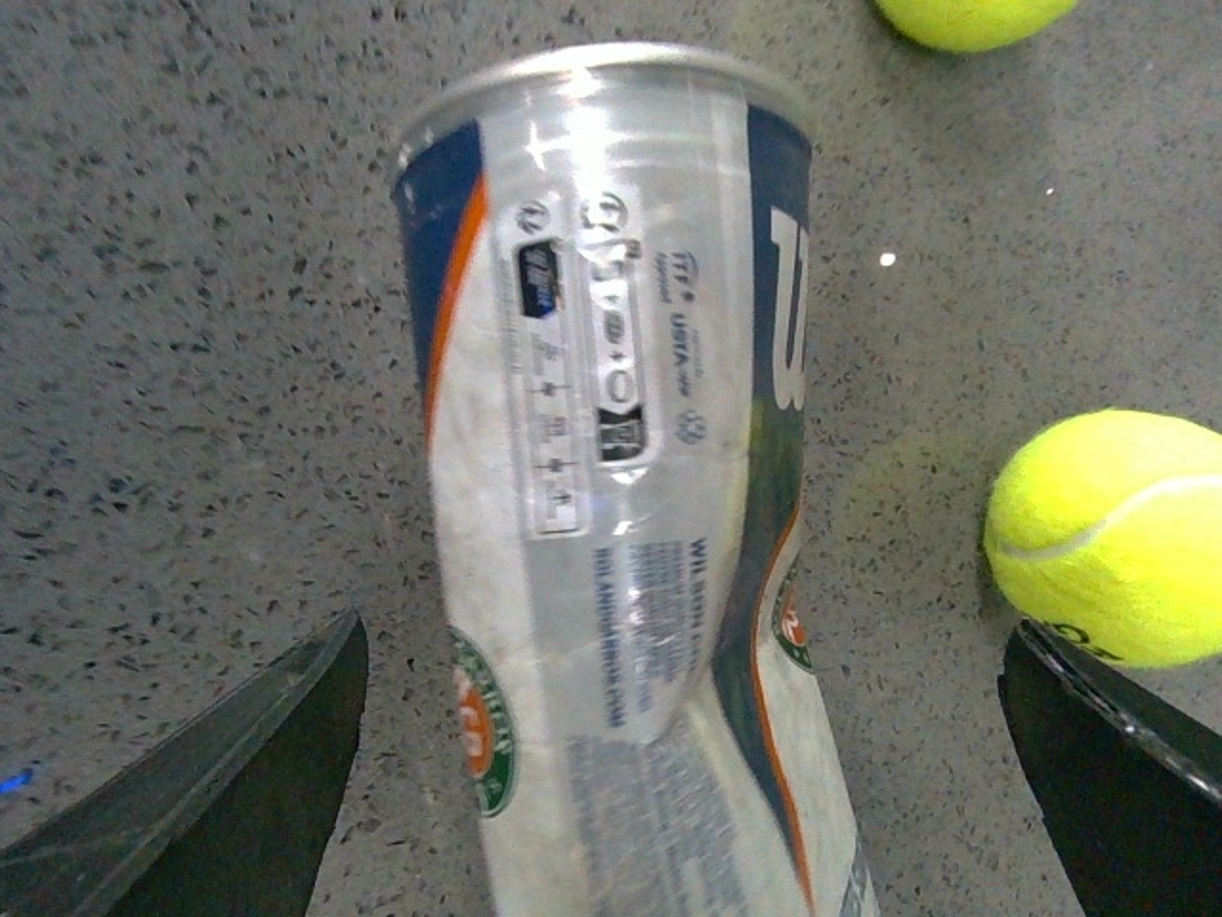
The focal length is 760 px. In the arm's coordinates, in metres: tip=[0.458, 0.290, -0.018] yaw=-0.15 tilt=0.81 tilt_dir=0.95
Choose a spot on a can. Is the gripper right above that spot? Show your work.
Can: pixel (604, 205)
Spot straight below the gripper: (669, 638)
Error right in the picture ≈ -0.016 m
Error up in the picture ≈ 0.052 m
Picture right, in the arm's axes = (cos(yaw), sin(yaw)) = (cos(-0.15), sin(-0.15)) = (0.989, -0.149)
Picture up, in the arm's axes = (-sin(yaw), cos(yaw)) = (0.149, 0.989)
Move = error right × picture right + error up × picture up = -0.016 × (0.989, -0.149) + 0.052 × (0.149, 0.989) = (-0.008, 0.054) m
Goal = tip + move = (0.458, 0.290) + (-0.008, 0.054) = (0.450, 0.344) m
Length of the move = √((-0.008)² + 0.054²) = 0.055 m
Lined up (within 0.02 m)? 0.055 ≥ 0.02, so no
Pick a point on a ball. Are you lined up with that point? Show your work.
Ball: pixel (1104, 507)
Spot straight below the gripper: (669, 638)
Error right in the picture ≈ 0.131 m
Error up in the picture ≈ 0.028 m
Picture right, in the arm's axes = (cos(yaw), sin(yaw)) = (cos(-0.15), sin(-0.15)) = (0.989, -0.149)
Picture up, in the arm's axes = (-sin(yaw), cos(yaw)) = (0.149, 0.989)
Move = error right × picture right + error up × picture up = 0.131 × (0.989, -0.149) + 0.028 × (0.149, 0.989) = (0.134, 0.008) m
Goal = tip + move = (0.458, 0.290) + (0.134, 0.008) = (0.592, 0.298) m
Length of the move = √(0.134² + 0.008²) = 0.134 m
Lined up (within 0.02 m)? 0.134 ≥ 0.02, so no
